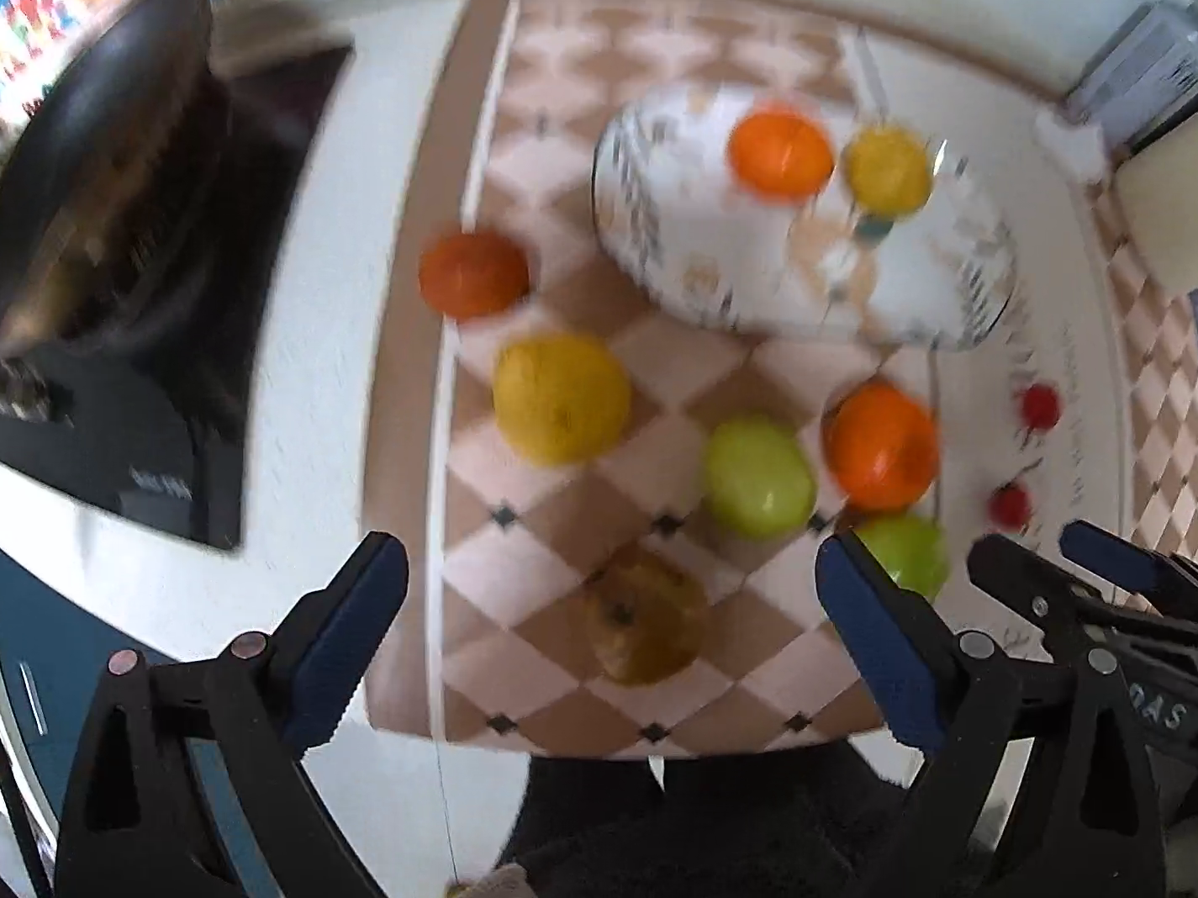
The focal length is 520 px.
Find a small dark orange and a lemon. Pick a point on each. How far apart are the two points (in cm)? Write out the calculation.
Small dark orange: pixel (477, 272), depth ~ 22.9 cm
Lemon: pixel (561, 390), depth ~ 20.8 cm
Offset in the image plane ~ 6.8 cm
Depth offset = 22.9 - 20.8 = 2.1 cm
Straight-line distance = sqrt(offset in the image plane**2 + depth offset**2) = sqrt(6.8**2 + 2.1**2) = 7.1 cm
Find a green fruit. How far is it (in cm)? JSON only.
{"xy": [757, 474], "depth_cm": 21.3}
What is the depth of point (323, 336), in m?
0.27
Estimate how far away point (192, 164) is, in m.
0.22
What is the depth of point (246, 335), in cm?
26.9
